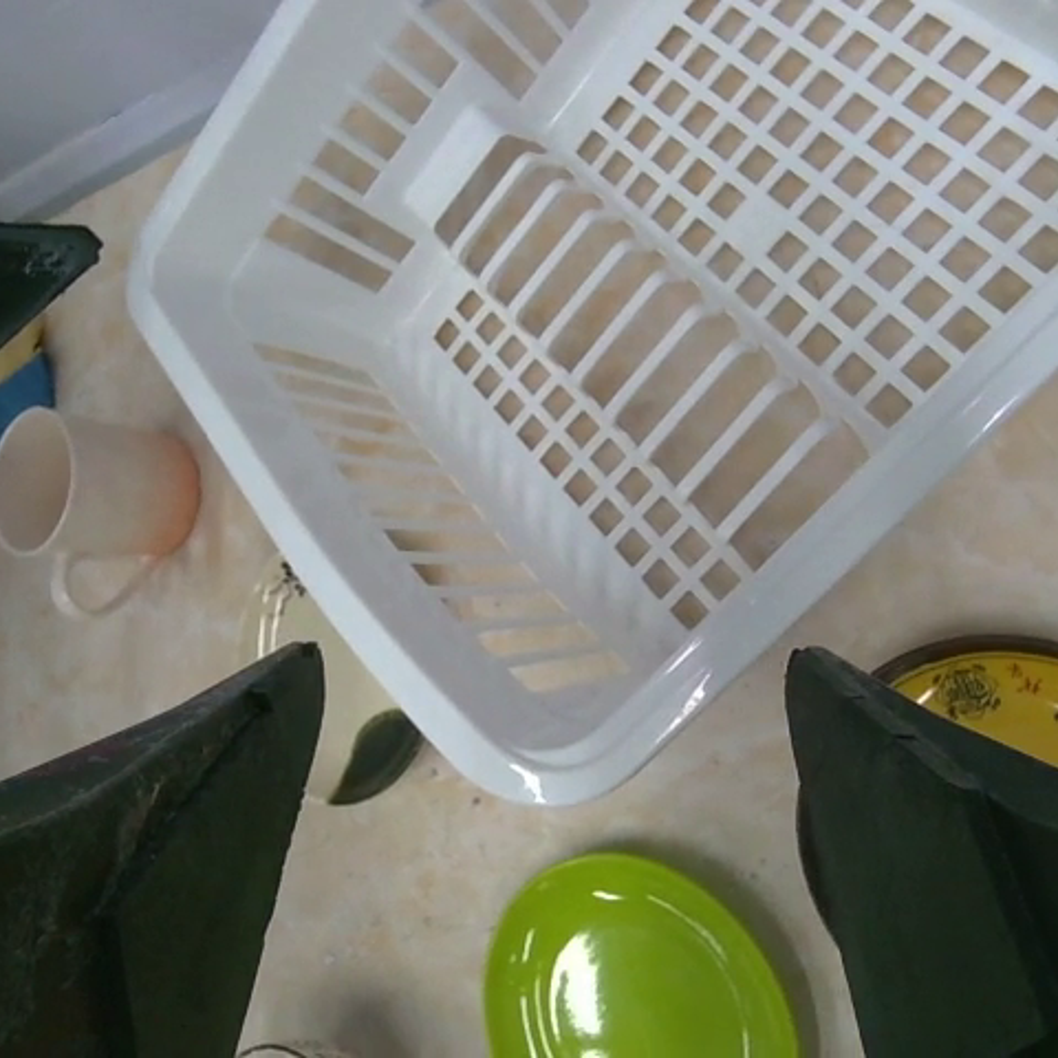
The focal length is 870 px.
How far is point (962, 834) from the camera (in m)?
0.08
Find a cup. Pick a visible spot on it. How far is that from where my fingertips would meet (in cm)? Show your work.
Where the fingertips would meet: at (555, 653), depth: about 14.9 cm
Cup: at (80, 486), depth: about 47.9 cm
Forward = object depth - fingertip depth = 47.9 - 14.9 = 33.0 cm
Right of the fingertips: about -27.4 cm
Down from the fingertips: about -4.8 cm
Total distance = sqrt(forward^2 + right^2 + down^2) = sqrt(33.0^2 + (-27.4)^2 + (-4.8)^2) = 43.2 cm
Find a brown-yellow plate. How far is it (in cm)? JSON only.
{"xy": [1050, 699], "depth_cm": 31.5}
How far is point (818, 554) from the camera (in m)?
0.22
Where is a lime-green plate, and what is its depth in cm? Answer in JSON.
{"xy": [618, 959], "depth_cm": 38.7}
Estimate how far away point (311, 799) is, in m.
0.48
